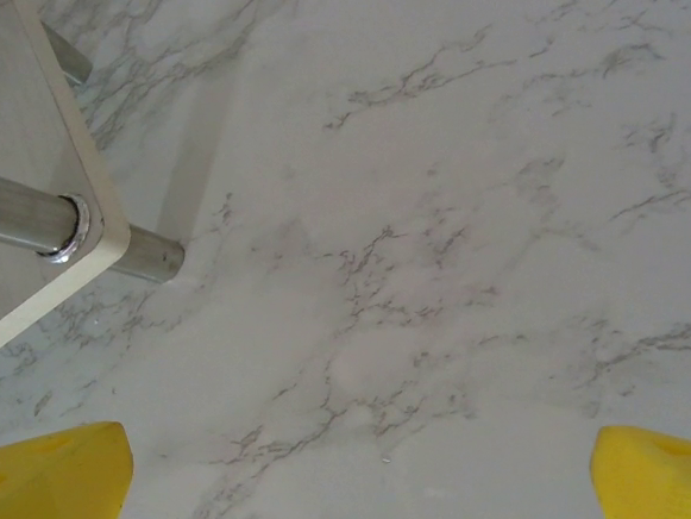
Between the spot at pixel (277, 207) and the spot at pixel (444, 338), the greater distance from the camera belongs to the spot at pixel (277, 207).
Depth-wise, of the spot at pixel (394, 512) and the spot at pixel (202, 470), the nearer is the spot at pixel (394, 512).
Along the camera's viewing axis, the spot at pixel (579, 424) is 18.4 centimeters out.
